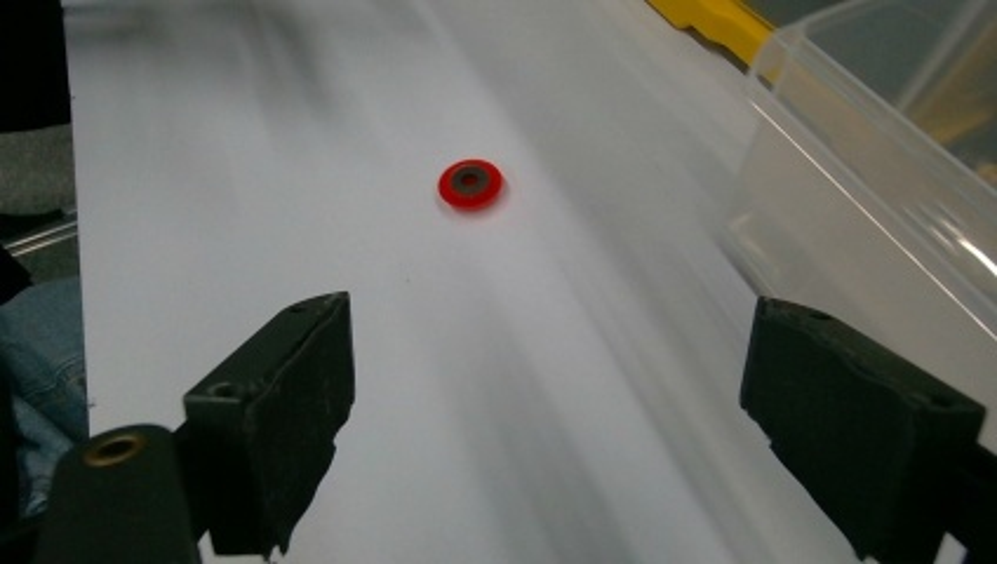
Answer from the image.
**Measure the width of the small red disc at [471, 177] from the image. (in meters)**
approx. 0.028m

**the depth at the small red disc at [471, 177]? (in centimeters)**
approx. 23.9cm

